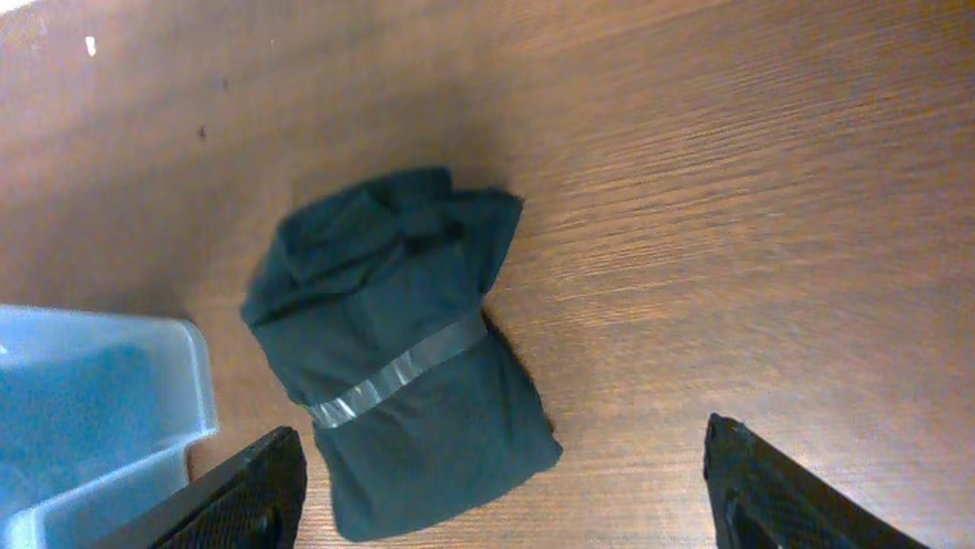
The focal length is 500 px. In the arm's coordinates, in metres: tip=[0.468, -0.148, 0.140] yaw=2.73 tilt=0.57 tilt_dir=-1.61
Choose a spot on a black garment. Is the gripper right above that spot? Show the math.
Black garment: pixel (387, 253)
Going straight down, the gripper lands at: (554, 375)
Gap right in the image ≈ -0.071 m
Gap up in the image ≈ 0.055 m
Image right, in the arm's axes = (cos(yaw), sin(yaw)) = (cos(2.73), sin(2.73)) = (-0.916, 0.400)
Image up, in the arm's axes = (-sin(yaw), cos(yaw)) = (-0.400, -0.916)
Move = gap right × image right + gap up × image up = -0.071 × (-0.916, 0.400) + 0.055 × (-0.400, -0.916) = (0.043, -0.079) m
Target = tip + move = (0.468, -0.148) + (0.043, -0.079) = (0.511, -0.227) m
Length of the move = √(0.043² + (-0.079)²) = 0.090 m
Lined up (within 0.02 m)? 0.090 ≥ 0.02, so no
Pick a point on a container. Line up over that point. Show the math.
Container: pixel (107, 386)
Going straight down, the gripper lands at: (554, 375)
Gap right in the image ≈ -0.219 m
Gap up in the image ≈ -0.008 m
Image right, in the arm's axes = (cos(yaw), sin(yaw)) = (cos(2.73), sin(2.73)) = (-0.916, 0.400)
Image up, in the arm's axes = (-sin(yaw), cos(yaw)) = (-0.400, -0.916)
Move = gap right × image right + gap up × image up = -0.219 × (-0.916, 0.400) + (-0.008) × (-0.400, -0.916) = (0.204, -0.080) m
Target = tip + move = (0.468, -0.148) + (0.204, -0.080) = (0.672, -0.228) m
Length of the move = √(0.204² + (-0.080)²) = 0.219 m
Already lined up (within 0.02 m)? 0.219 ≥ 0.02, so no
